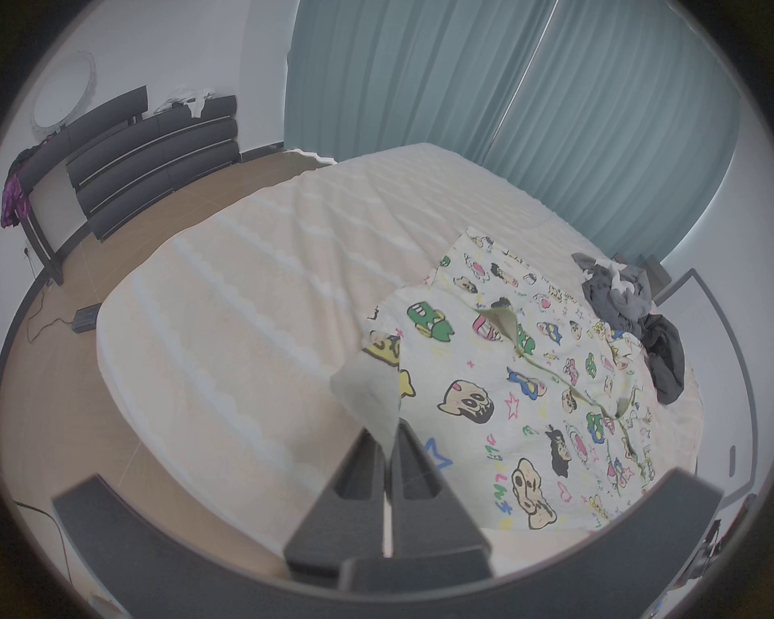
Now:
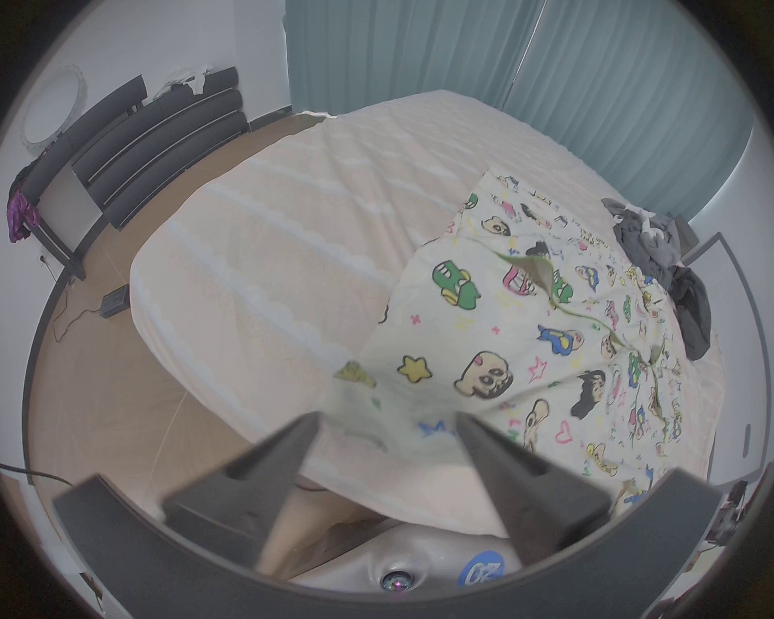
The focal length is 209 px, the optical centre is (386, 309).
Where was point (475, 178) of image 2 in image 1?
[442, 247]
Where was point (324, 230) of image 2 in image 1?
[275, 314]
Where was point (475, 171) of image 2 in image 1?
[441, 241]
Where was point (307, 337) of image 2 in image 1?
[249, 431]
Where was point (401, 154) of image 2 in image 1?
[367, 221]
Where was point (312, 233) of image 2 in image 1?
[263, 317]
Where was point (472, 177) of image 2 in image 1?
[436, 248]
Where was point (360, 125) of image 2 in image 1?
[334, 184]
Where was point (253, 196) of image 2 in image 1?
[214, 263]
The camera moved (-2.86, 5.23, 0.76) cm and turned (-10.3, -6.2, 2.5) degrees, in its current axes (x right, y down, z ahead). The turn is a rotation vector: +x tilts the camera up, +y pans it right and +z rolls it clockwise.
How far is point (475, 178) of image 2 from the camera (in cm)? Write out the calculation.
Match in image 1: (442, 247)
Lens distortion: too large to triangulate
Estimated depth: about 28.7 cm
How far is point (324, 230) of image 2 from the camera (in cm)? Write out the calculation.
Match in image 1: (275, 314)
Lens distortion: too large to triangulate
Estimated depth: about 19.5 cm
